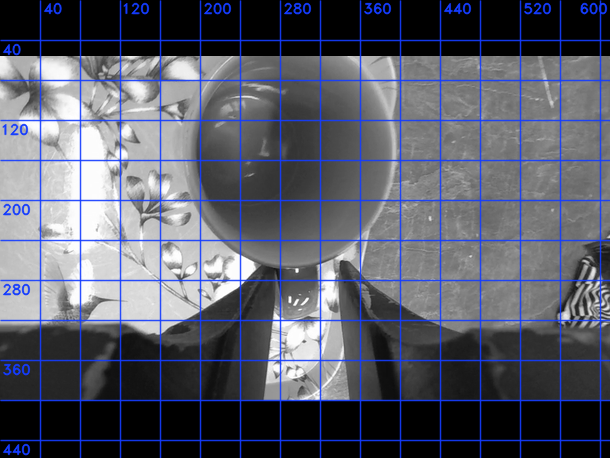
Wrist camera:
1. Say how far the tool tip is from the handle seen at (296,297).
14 mm
